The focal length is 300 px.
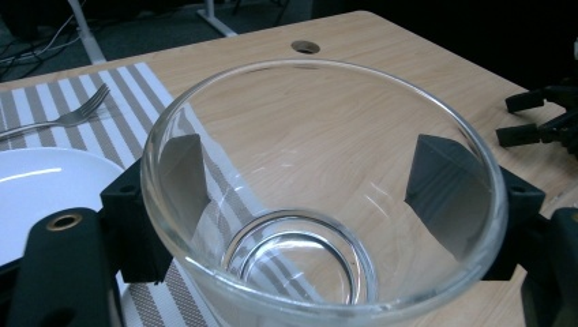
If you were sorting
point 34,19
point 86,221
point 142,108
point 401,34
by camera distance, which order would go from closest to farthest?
point 86,221, point 142,108, point 401,34, point 34,19

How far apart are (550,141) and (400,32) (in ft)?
1.18

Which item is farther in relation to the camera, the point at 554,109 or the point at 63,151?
the point at 554,109

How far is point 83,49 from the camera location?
1.76 metres

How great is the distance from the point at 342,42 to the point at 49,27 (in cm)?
221.0

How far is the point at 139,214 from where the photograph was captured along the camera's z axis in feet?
0.24

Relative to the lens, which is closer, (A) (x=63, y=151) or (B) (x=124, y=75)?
(A) (x=63, y=151)

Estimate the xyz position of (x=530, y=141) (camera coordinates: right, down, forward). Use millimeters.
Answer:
(280, -26, 340)

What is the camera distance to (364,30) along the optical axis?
577 millimetres

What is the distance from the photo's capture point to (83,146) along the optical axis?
298 mm

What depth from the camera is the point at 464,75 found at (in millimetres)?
491

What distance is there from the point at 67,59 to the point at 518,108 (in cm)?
210.2

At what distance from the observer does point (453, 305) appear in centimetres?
22.5

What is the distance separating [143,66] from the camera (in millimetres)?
410

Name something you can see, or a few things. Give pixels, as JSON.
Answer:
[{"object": "clear glass bowl", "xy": [327, 205]}]

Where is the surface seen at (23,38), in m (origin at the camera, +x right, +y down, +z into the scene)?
(-1.631, -0.769, 1.809)

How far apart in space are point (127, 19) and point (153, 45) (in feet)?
1.39

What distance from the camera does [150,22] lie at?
6.755 feet
